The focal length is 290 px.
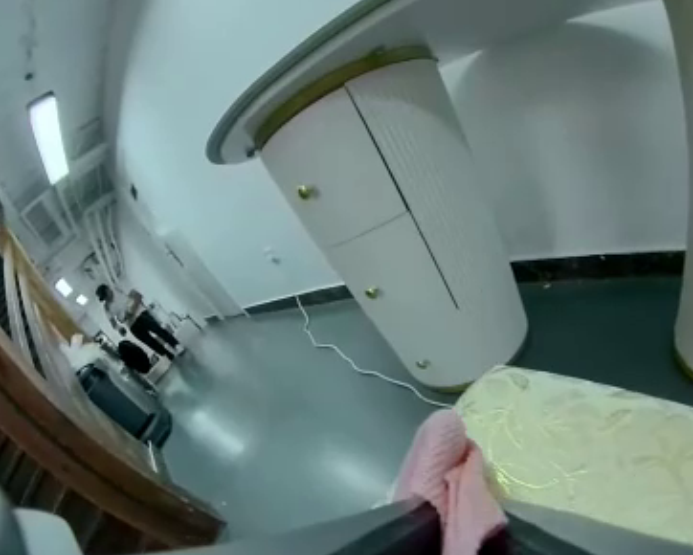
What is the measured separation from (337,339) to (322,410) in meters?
0.42

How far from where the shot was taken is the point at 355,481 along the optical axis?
0.65 metres

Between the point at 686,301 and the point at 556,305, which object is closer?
the point at 686,301

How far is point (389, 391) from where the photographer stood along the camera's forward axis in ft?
2.79

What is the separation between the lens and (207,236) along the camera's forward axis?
2469 millimetres

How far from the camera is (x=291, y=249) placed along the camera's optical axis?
5.883 ft

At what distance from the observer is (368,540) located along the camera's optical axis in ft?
0.18

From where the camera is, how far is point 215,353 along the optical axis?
8.790ft

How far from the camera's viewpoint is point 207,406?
1747 millimetres

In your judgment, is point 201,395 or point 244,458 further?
point 201,395

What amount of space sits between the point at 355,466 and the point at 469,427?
688 millimetres

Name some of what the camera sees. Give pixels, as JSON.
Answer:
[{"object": "pink cloth", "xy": [448, 532]}]

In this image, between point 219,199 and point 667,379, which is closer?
point 667,379

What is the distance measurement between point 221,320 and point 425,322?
367.2cm

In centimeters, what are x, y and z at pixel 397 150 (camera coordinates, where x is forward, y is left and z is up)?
(47.3, -7.2, 21.0)

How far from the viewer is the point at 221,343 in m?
2.81

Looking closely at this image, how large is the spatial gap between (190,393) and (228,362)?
1.507 feet

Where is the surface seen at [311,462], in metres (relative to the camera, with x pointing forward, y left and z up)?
(0.806, 0.144, -0.551)
